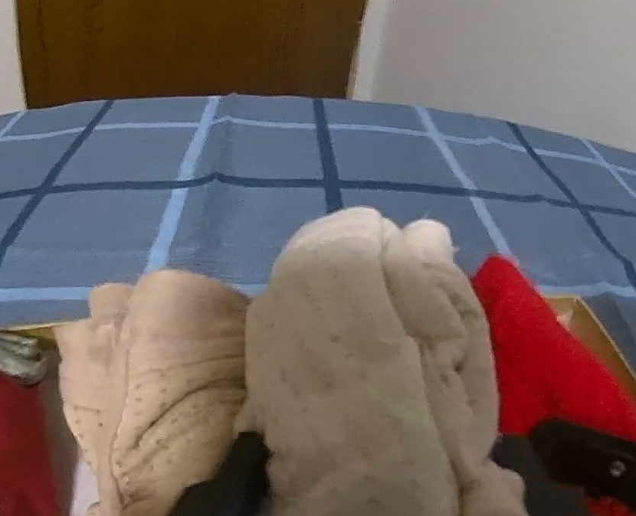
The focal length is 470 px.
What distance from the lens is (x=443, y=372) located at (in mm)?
92

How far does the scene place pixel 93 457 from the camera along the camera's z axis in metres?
0.109

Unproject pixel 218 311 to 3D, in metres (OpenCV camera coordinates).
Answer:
(-0.029, 0.015, 0.134)

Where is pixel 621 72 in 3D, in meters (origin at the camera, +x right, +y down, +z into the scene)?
(0.478, -0.327, 0.611)

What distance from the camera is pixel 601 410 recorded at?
0.164m

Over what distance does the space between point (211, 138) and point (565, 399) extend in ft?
1.079

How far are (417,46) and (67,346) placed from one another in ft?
3.764

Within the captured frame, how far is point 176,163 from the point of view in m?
0.344

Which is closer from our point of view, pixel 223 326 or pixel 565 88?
pixel 223 326

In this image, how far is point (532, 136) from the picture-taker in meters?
0.505

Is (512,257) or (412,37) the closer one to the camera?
(512,257)

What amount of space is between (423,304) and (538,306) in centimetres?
13.6

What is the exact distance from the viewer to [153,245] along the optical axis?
0.874ft

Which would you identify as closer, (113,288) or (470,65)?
(113,288)

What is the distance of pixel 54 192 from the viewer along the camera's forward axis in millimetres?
306

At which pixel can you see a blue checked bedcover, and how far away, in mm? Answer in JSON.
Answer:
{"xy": [239, 184], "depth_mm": 328}

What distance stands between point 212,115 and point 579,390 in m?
0.379

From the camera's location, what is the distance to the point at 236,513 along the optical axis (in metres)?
0.080
